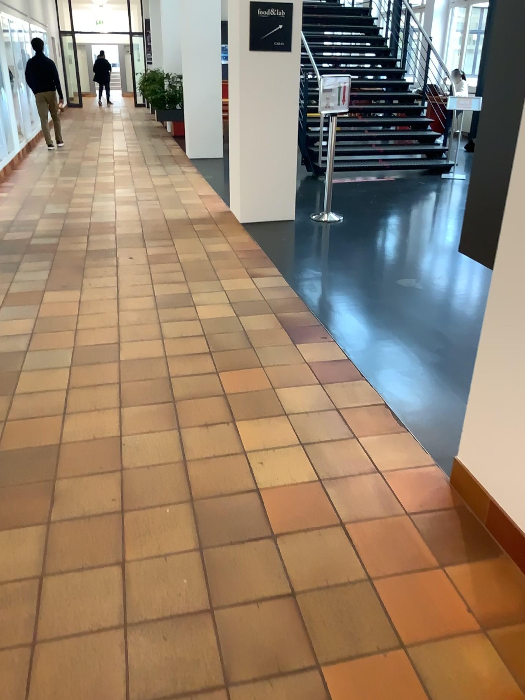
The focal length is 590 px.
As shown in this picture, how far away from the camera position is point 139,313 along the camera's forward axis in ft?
12.5

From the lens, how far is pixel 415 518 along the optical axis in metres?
2.11

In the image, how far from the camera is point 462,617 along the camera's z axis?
1.74m

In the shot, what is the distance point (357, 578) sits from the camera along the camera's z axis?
6.10ft

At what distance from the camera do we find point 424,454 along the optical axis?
8.14ft

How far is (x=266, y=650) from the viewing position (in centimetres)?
164

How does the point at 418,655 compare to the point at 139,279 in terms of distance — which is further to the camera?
the point at 139,279

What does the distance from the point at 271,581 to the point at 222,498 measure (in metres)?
0.43

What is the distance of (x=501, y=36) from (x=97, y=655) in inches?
83.2

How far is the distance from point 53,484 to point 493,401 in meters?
1.65

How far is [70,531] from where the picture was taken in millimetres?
2047

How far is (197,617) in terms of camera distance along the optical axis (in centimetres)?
173

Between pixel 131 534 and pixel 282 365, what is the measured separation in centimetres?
140

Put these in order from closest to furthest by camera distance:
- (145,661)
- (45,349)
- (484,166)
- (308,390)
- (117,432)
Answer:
(145,661), (484,166), (117,432), (308,390), (45,349)

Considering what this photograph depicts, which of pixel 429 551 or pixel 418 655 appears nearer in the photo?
pixel 418 655

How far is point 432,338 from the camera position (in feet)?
11.6

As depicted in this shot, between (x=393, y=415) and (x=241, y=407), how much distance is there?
72 cm

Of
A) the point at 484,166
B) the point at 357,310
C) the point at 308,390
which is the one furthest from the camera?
the point at 357,310

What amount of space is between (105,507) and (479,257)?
1.58 meters

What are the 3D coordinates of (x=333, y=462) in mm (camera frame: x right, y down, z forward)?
(288, 460, 2411)

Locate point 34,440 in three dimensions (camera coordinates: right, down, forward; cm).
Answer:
(-98, 39, 254)

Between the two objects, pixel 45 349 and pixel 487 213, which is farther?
pixel 45 349

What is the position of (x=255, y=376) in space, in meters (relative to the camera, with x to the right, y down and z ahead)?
(-0.04, 0.14, 3.06)
